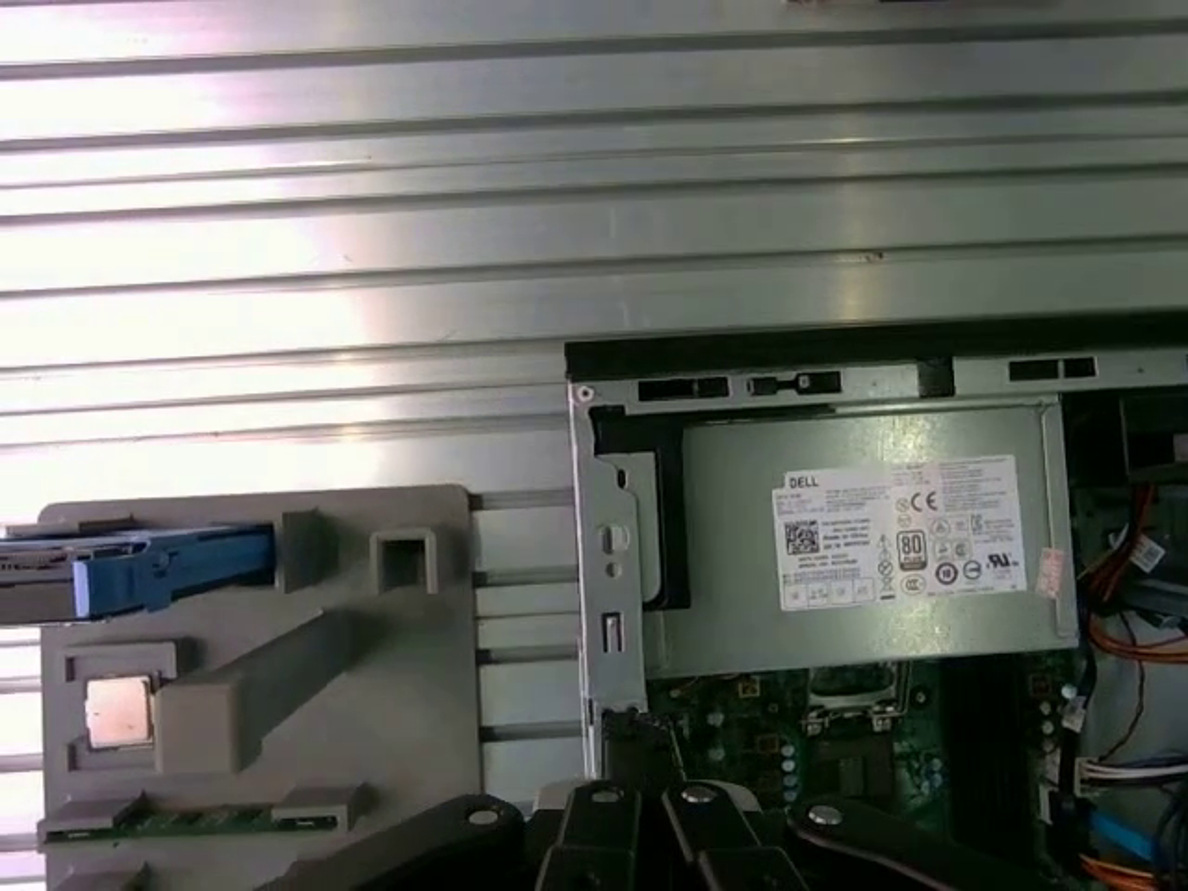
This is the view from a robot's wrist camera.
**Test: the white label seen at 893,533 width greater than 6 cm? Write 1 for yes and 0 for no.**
0

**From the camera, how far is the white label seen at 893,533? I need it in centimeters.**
Depth: 22.4 cm.

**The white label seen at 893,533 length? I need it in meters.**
Around 0.076 m, longest side.

